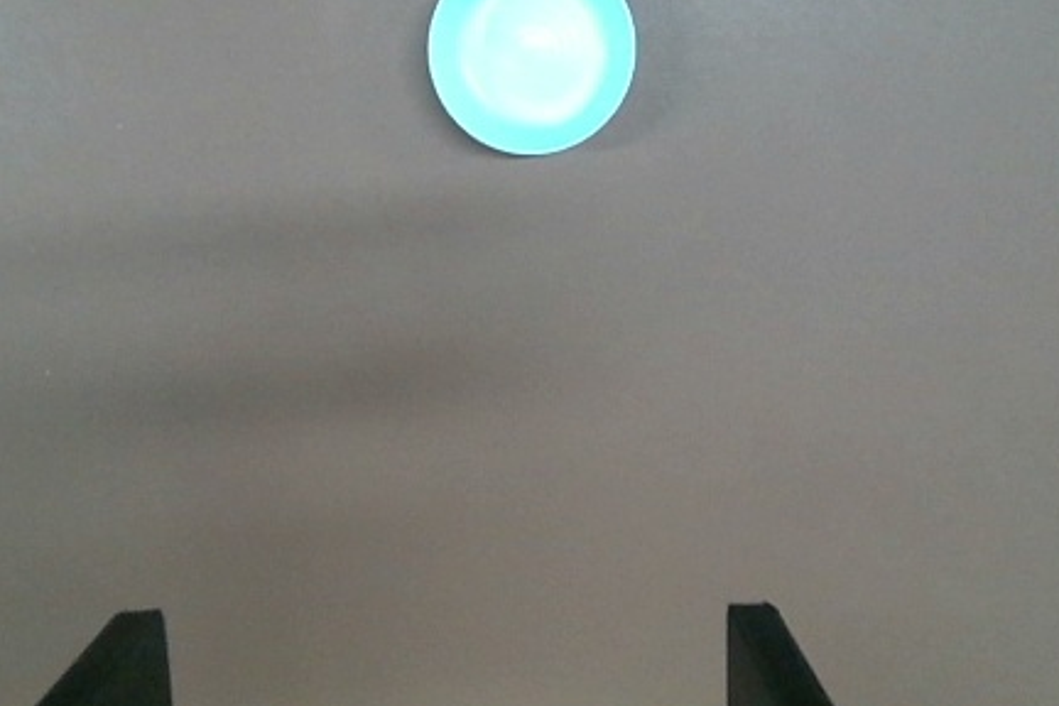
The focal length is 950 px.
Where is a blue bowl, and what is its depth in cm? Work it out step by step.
Location: (530, 33)
Endpoints: (430, 49), (636, 49)
Size in the image = 636 - 430 = 206 px
Actual size: about 12.3 cm
Distance = focal length * actual size / size in the image = 950 * 12.3 / 206 = 56.7 cm
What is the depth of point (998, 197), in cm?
59.5
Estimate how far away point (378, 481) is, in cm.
64.6
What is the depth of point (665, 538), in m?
0.646
